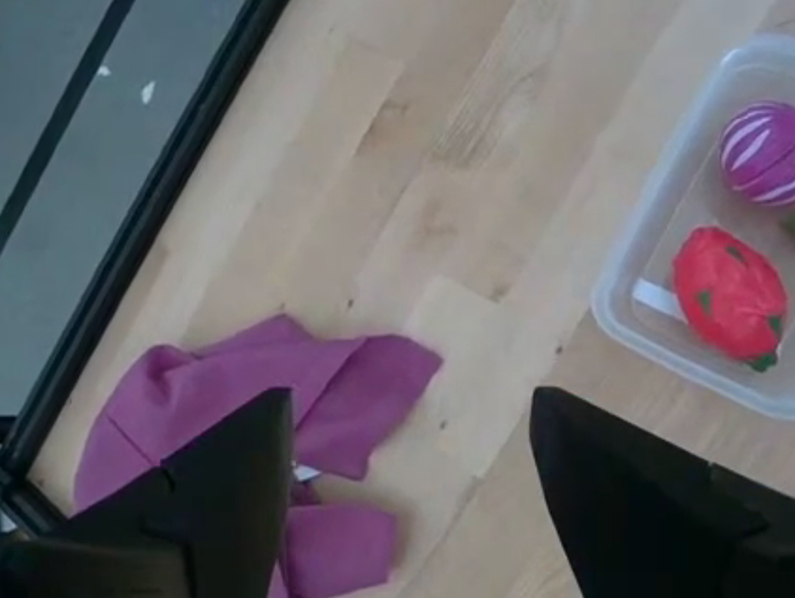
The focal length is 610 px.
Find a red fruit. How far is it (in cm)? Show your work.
Position in the image: (730, 291)
Opposite edges: (705, 341), (760, 255)
Apparent size = √((760 - 705)² + (341 - 255)²) = 102 px
Actual size ≈ 5.0 cm
Depth = focal length · actual size / apparent size = 610 · 5.0 / 102 = 29.9 cm
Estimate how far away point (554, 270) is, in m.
0.38
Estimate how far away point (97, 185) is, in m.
1.59
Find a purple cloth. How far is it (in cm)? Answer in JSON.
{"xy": [358, 380], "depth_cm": 38.9}
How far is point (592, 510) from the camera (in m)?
0.08
